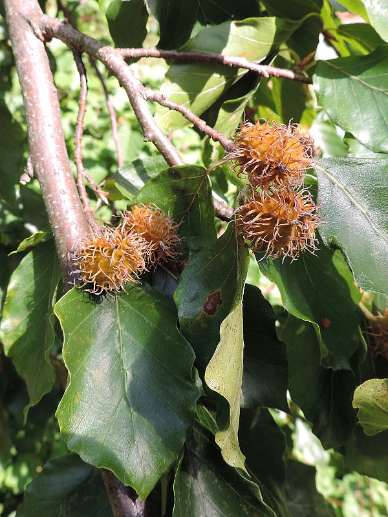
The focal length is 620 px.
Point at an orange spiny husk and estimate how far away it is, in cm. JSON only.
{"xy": [271, 154], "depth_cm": 20.2}
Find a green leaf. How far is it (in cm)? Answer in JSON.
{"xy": [127, 382], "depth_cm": 21.7}
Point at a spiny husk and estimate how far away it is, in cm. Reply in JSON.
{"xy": [279, 223], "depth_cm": 20.6}
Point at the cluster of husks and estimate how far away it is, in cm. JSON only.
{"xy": [275, 189], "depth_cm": 20.7}
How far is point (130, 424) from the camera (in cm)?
21.0
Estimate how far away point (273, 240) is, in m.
0.21
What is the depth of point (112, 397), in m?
0.21
